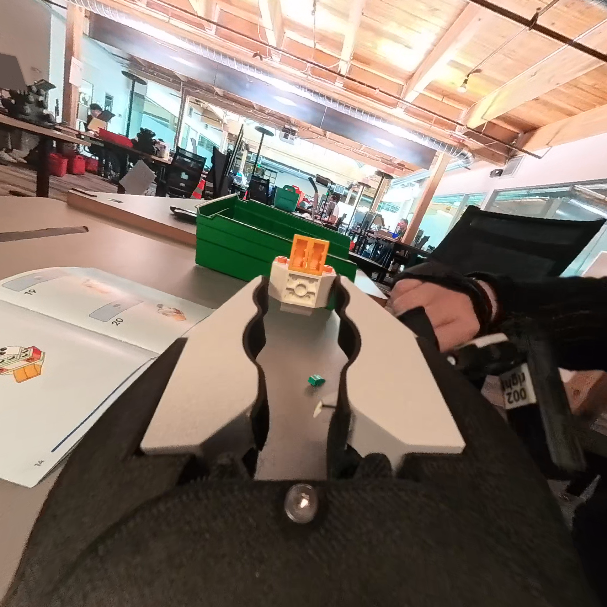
The range from the camera to the black chair at (510,244) is 87.2 centimetres.
Of the pair the small lego assembly at (299,285) and the open instruction booklet at (56,358), the one farther out is the open instruction booklet.
The scene depth at the spot at (197,165) is 424.0 centimetres.
